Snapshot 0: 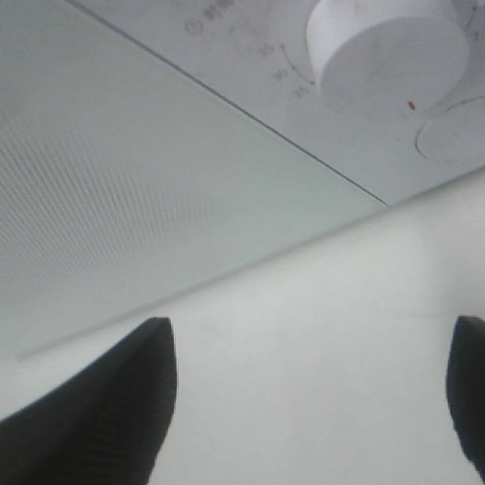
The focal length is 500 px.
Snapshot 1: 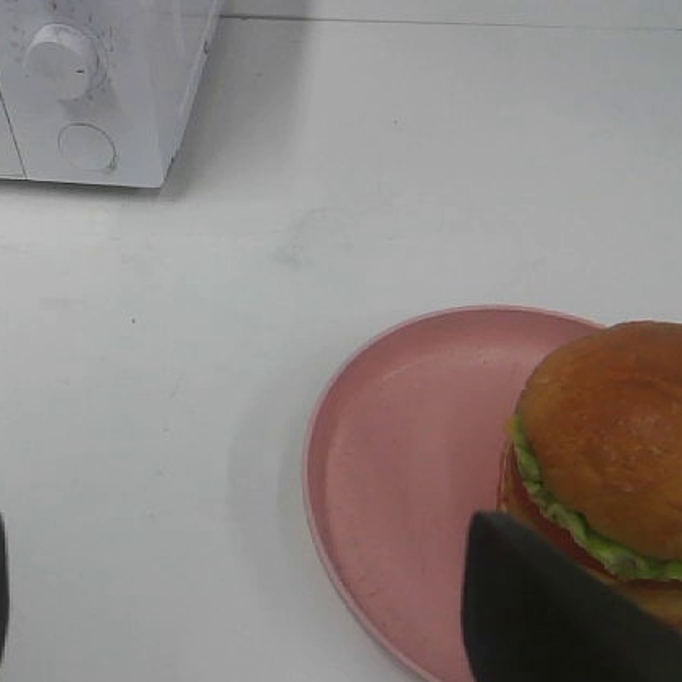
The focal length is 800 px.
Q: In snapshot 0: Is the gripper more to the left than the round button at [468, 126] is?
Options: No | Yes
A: Yes
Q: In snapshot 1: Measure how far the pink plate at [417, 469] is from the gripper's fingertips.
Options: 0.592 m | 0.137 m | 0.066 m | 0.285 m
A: 0.285 m
